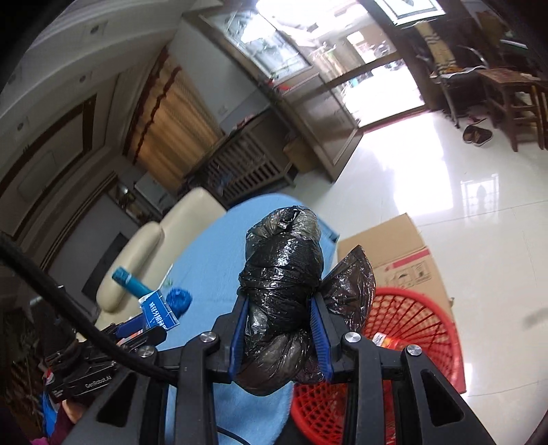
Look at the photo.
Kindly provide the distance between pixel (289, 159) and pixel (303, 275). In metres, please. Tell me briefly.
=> ~2.356 m
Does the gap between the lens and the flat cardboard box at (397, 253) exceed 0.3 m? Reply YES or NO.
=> YES.
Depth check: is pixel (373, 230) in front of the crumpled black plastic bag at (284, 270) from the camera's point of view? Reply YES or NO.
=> NO.
